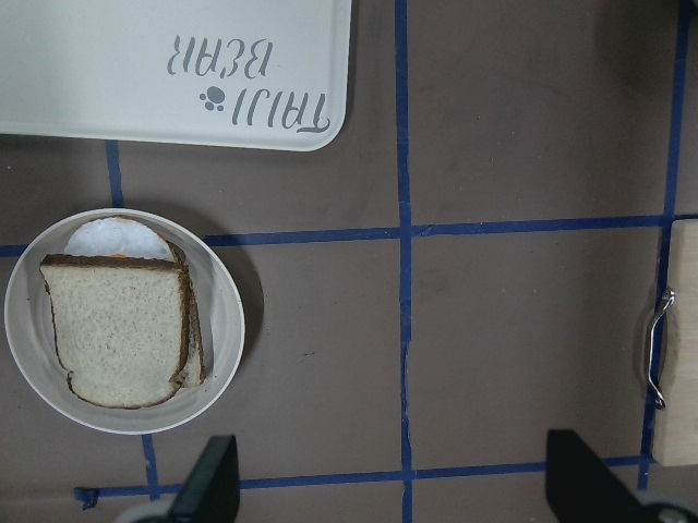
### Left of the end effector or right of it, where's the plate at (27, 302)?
Left.

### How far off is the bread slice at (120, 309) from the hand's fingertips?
~32.0 cm.

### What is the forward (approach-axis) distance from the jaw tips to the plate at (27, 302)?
~27.6 cm.

